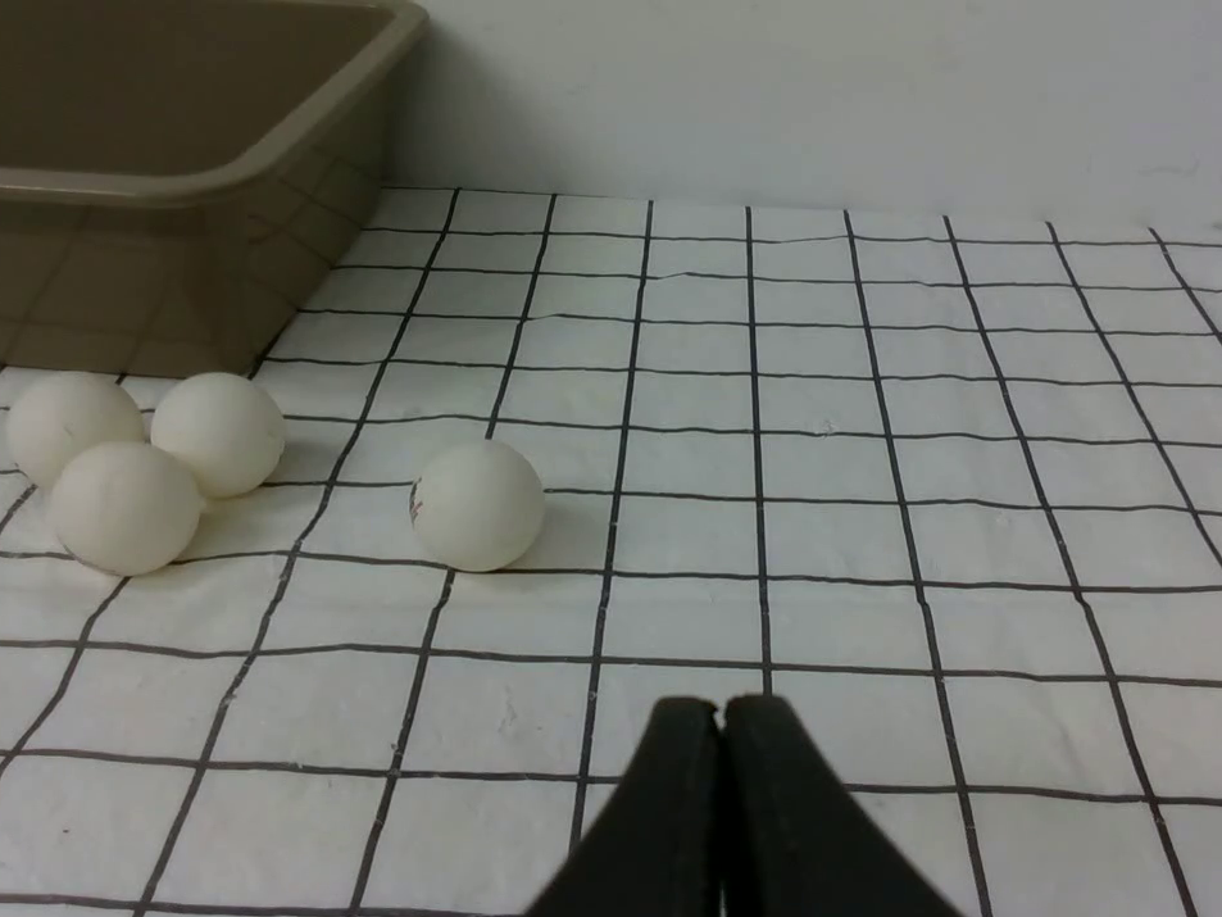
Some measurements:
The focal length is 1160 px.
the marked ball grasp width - 1.6 inches
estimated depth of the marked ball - 13.3 inches
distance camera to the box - 14.5 inches
